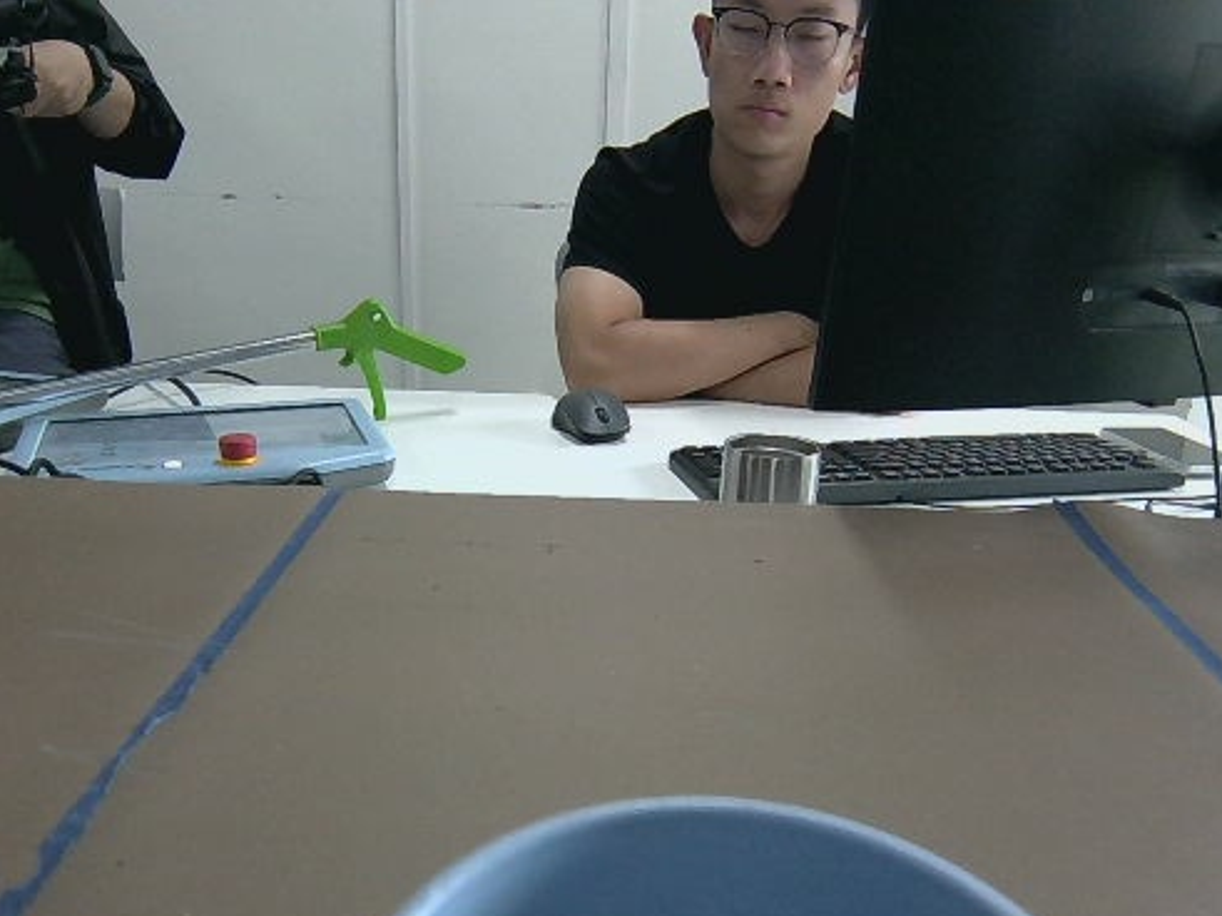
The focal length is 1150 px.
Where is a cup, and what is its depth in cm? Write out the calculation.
Location: (770, 469)
Edge pixels: (722, 467), (817, 467)
Size in the image = 817 - 722 = 95 px
Actual size: about 5.5 cm
Depth = focal length * actual size / size in the image = 1150 * 5.5 / 95 = 66.6 cm
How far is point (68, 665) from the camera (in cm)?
43.3
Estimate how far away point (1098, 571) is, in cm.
55.7
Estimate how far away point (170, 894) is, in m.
0.309
